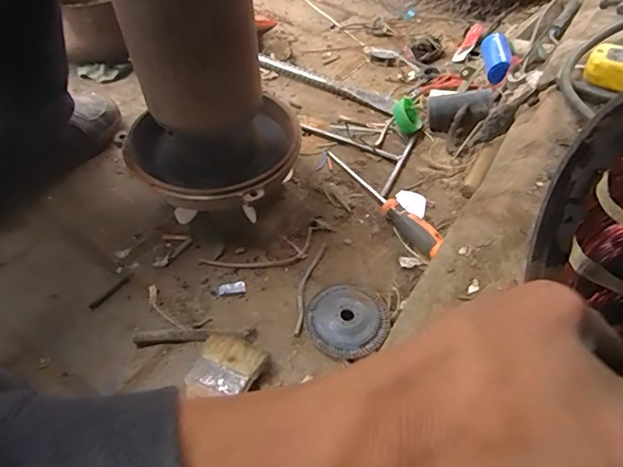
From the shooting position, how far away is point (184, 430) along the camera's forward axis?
13.9cm

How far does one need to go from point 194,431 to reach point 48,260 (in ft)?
1.824

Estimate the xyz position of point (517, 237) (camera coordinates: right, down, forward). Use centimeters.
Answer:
(18.8, 0.4, 40.8)

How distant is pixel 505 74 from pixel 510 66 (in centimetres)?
2.4

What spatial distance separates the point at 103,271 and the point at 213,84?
11.08 inches

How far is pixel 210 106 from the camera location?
1.568 feet

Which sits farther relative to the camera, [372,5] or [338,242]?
[372,5]

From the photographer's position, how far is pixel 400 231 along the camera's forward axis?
0.611m

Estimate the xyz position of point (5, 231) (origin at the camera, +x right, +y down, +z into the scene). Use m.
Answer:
(-0.405, -0.003, 0.635)

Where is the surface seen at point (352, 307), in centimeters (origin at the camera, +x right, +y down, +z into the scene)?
(4.8, 8.5, 53.1)

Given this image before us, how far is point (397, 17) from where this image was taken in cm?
101.9

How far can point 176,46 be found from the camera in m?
0.439

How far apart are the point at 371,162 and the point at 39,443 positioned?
62.7 centimetres

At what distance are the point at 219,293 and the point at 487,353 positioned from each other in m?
0.443

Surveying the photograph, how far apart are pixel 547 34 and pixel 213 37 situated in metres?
0.804

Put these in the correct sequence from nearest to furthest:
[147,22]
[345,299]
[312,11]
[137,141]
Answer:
[147,22], [345,299], [137,141], [312,11]

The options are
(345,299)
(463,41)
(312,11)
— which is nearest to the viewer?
(345,299)

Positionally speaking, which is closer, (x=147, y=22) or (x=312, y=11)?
(x=147, y=22)

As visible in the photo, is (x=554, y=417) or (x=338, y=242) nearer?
(x=554, y=417)

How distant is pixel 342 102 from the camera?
2.674ft

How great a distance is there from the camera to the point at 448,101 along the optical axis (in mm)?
734

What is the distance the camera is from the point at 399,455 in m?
0.140

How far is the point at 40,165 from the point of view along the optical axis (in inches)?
26.48
